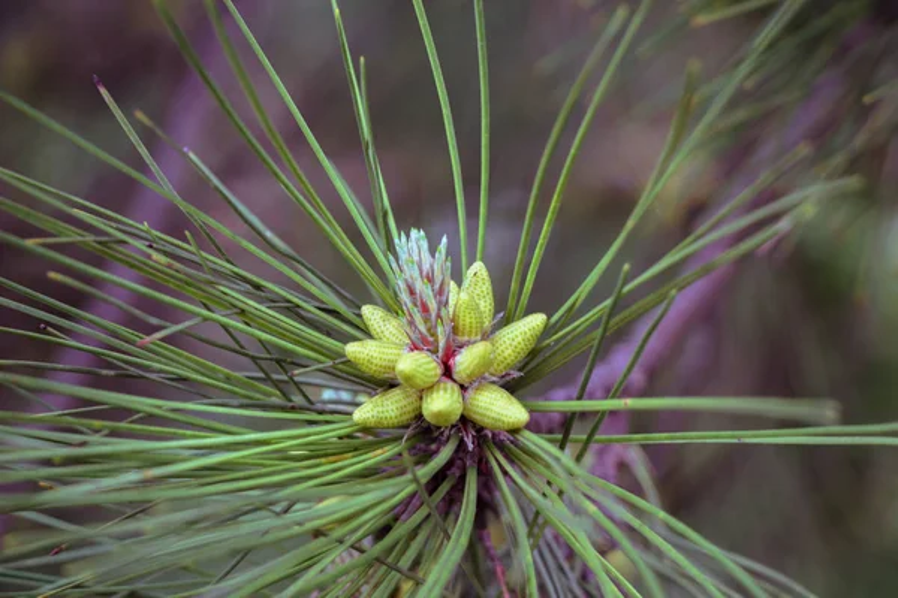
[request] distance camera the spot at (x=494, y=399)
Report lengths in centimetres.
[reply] 25.5
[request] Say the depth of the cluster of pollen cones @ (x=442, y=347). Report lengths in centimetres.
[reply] 26.2
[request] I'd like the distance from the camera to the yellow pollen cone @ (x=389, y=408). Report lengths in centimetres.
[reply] 25.6
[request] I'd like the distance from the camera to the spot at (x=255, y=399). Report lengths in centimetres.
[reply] 26.8
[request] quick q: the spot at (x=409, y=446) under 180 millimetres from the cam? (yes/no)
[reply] No
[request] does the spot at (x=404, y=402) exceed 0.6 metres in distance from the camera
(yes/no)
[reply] No
